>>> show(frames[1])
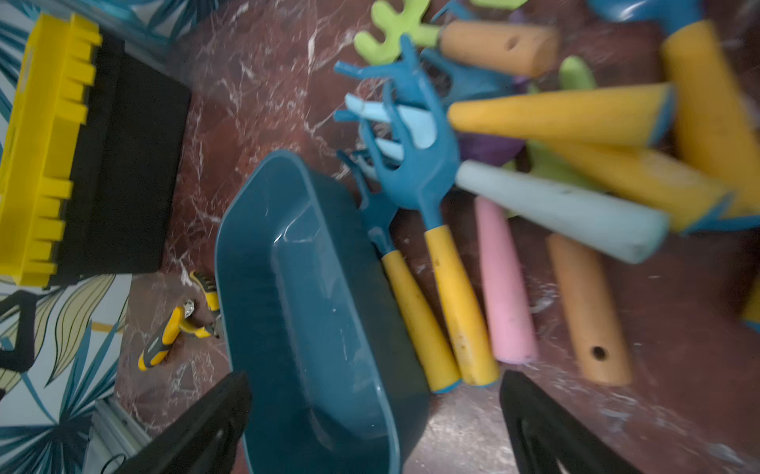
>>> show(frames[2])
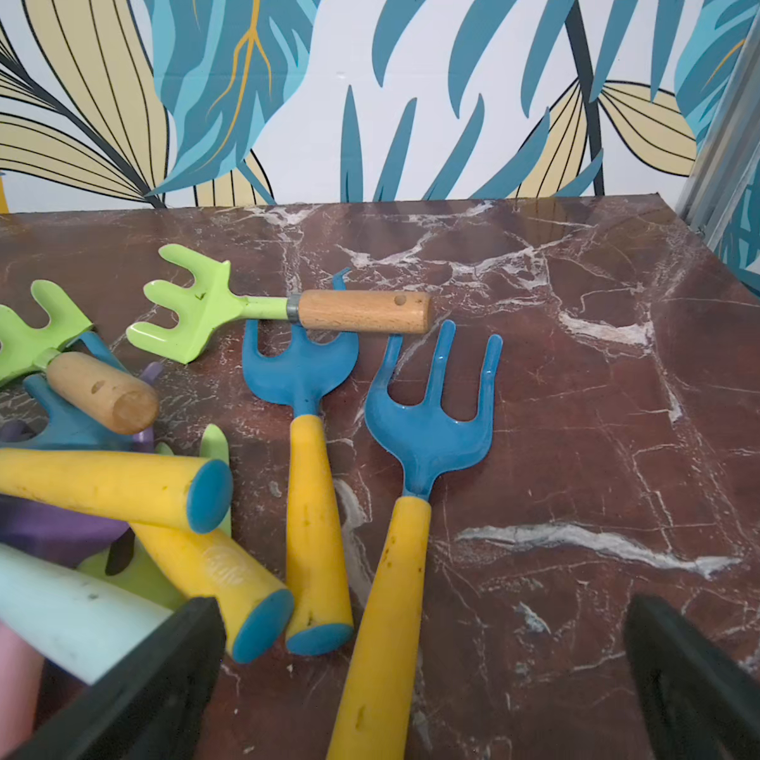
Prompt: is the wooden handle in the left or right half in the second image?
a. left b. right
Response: a

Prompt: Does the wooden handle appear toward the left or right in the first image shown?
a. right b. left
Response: a

